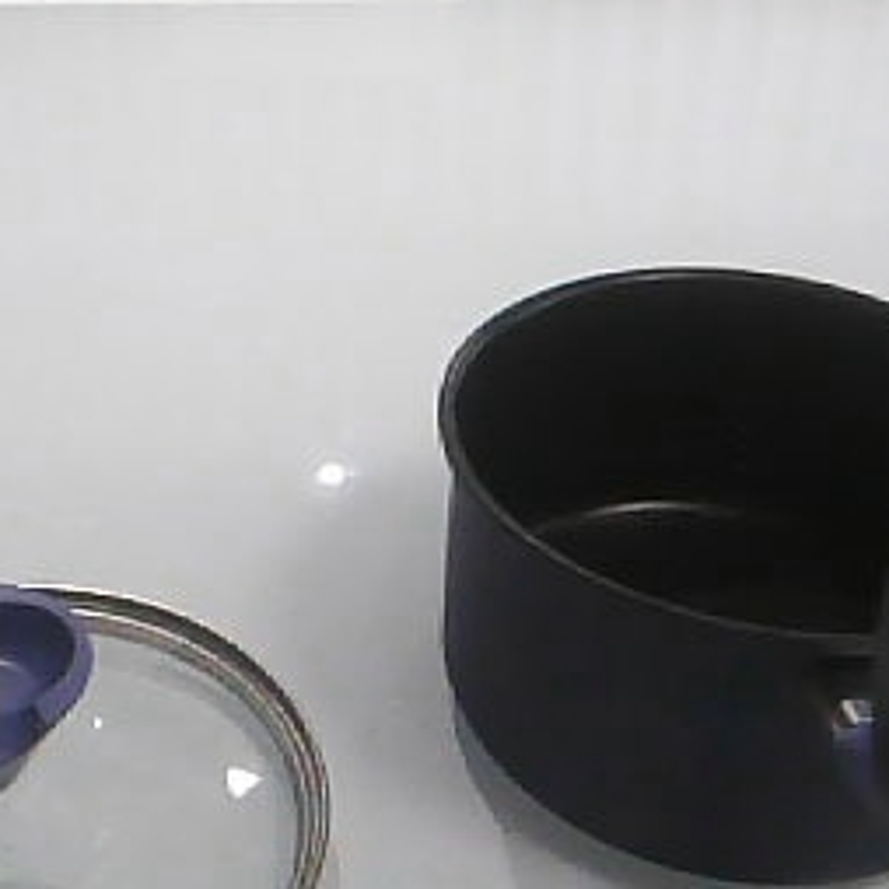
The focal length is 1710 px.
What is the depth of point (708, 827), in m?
0.408
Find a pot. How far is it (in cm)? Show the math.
Pixel: (698, 456)
Edge pixels: (550, 806), (868, 299)
Apparent size = √((868 − 550)² + (806 − 299)²) = 598 px
Actual size ≈ 17.1 cm
Depth = focal length × actual size ÷ apparent size = 1710 × 17.1 ÷ 598 = 48.9 cm
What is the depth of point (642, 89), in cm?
86.9
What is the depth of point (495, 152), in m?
0.793
